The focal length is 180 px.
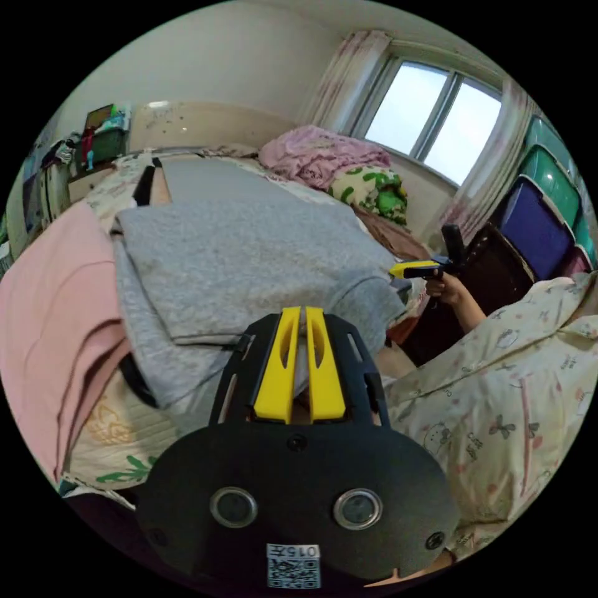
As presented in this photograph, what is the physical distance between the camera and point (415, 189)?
1.227m

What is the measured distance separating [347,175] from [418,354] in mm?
1344

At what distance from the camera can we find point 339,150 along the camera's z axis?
100.6 cm

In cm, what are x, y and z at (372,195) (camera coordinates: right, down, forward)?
(49.4, -75.4, 100.9)

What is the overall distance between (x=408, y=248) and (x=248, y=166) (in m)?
1.281

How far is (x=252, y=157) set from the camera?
4.820ft

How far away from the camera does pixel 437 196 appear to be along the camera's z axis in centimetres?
110.4

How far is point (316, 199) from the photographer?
2.624ft

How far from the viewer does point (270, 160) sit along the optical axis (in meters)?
1.162

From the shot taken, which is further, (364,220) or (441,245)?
(441,245)

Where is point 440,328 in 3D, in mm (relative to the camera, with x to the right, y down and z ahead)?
(886, 149, 897)

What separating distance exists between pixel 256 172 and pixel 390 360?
1515 mm

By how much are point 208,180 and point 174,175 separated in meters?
0.201

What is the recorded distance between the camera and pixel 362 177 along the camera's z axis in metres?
0.951

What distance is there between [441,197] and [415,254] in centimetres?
110.1

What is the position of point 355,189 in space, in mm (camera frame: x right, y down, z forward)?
(357, -748, 962)

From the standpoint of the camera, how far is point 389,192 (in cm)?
113.5

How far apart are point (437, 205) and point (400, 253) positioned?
115.2 cm

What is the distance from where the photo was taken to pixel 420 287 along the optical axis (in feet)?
2.231

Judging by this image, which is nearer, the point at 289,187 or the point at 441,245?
the point at 289,187
